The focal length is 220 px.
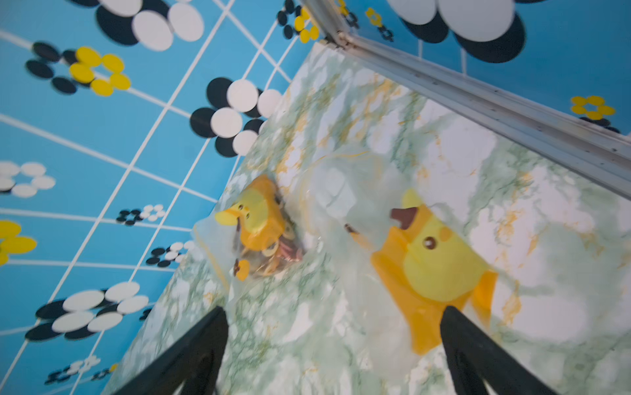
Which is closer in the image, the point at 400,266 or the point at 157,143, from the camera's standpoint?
the point at 400,266

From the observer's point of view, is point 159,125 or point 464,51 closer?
point 464,51

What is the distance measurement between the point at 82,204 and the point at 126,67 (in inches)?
8.81

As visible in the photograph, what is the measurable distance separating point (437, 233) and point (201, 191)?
461 millimetres

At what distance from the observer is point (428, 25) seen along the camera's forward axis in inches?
10.66

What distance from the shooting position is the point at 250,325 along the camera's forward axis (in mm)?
349

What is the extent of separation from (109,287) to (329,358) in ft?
1.656

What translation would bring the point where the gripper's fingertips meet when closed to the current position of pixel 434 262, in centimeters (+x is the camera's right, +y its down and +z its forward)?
(11.0, 1.6, 13.4)

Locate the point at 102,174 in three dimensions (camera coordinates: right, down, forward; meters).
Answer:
(-0.372, -0.028, 0.361)

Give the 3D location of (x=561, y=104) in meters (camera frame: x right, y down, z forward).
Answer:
(0.225, -0.080, 0.212)

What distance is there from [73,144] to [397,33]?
0.495 m

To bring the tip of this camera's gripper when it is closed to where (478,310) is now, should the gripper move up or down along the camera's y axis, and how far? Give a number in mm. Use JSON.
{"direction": "down", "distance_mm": 50}

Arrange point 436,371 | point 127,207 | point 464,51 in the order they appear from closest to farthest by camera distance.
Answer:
point 436,371, point 464,51, point 127,207

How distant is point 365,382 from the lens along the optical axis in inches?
9.57

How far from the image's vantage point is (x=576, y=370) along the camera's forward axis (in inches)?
6.51

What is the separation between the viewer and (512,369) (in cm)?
6.4

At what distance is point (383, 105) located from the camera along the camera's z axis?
29.7 cm

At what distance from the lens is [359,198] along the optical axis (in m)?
0.289

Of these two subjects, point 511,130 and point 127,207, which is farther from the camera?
point 127,207

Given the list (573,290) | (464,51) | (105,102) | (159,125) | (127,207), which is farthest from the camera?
(127,207)

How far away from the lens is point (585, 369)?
16.3cm

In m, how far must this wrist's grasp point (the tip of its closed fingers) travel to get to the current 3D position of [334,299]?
0.201

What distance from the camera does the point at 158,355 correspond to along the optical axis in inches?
18.97

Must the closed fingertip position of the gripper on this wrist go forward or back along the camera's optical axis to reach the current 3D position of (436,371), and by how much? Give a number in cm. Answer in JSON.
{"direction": "forward", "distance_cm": 11.6}

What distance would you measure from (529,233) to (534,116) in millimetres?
111

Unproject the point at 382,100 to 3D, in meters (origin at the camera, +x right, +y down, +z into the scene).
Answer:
(0.074, -0.117, 0.300)

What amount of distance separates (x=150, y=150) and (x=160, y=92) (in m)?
0.096
